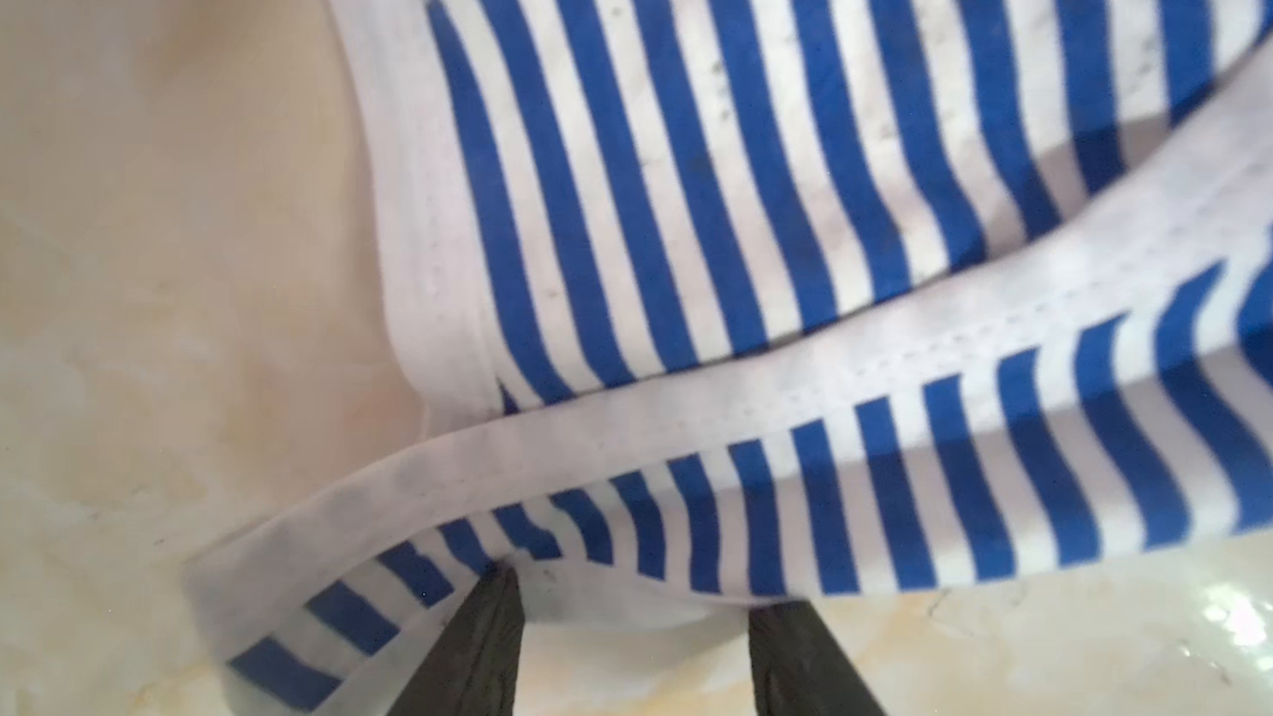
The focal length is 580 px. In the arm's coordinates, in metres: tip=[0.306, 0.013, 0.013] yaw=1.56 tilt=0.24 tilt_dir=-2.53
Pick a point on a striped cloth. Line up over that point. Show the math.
Striped cloth: at (832, 85)
Where the gripper would land: (622, 610)
Gap right in the picture ≈ 0.026 m
Gap up in the picture ≈ 0.077 m
Picture right, in the arm's axes = (cos(yaw), sin(yaw)) = (cos(1.56), sin(1.56)) = (0.011, 1.000)
Picture up, in the arm's axes = (-sin(yaw), cos(yaw)) = (-1.000, 0.011)
Move = gap right · picture right + gap up · picture up = 0.026 · (0.011, 1.000) + 0.077 · (-1.000, 0.011) = (-0.077, 0.027) m
Goal = tip + move = (0.306, 0.013) + (-0.077, 0.027) = (0.229, 0.040) m
Length of the move = √((-0.077)² + 0.027²) = 0.082 m
Already lined up (within 0.02 m)? 0.082 ≥ 0.02, so no
